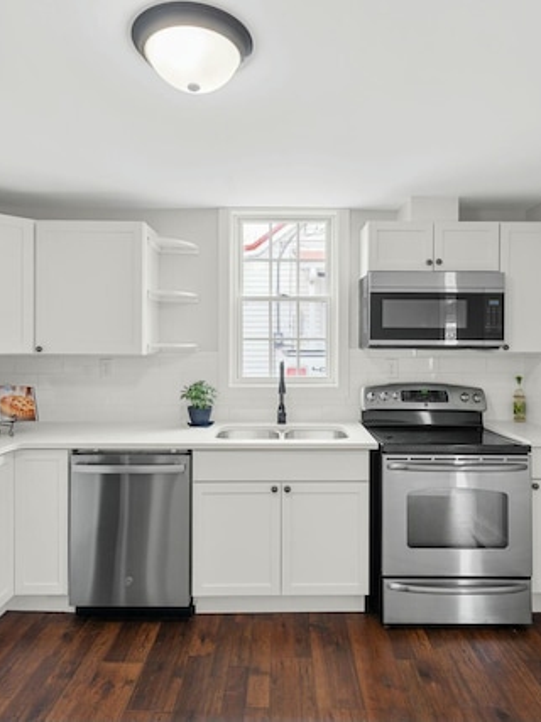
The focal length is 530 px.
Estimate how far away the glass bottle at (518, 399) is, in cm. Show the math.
Opposite edges: (519, 375), (519, 422)
Physical size ≈ 30.3 cm
Apparent size = 422 - 375 = 47 px
Distance = focal length · physical size / apparent size = 530 · 30.3 / 47 = 341.7 cm
